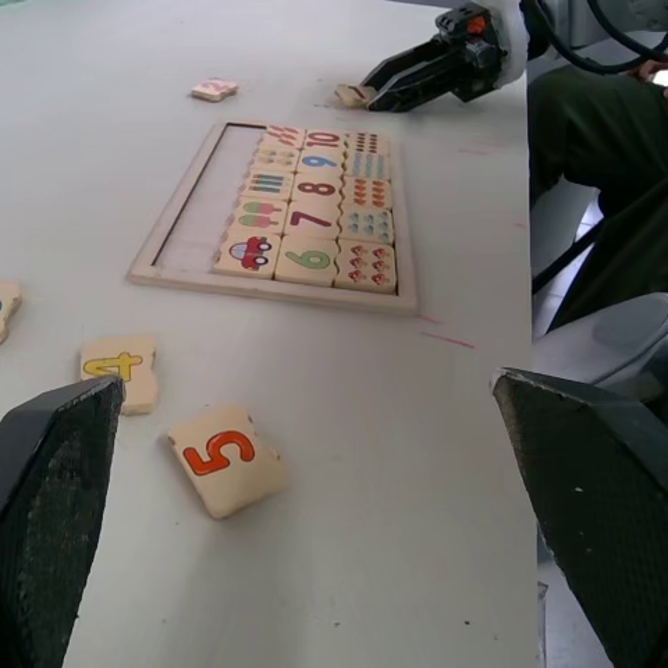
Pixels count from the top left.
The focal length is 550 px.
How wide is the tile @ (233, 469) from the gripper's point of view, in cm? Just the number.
2.5
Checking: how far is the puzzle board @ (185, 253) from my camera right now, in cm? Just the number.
26.2
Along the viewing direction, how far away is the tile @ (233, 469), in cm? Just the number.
16.7
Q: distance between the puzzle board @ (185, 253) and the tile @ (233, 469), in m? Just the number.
0.127
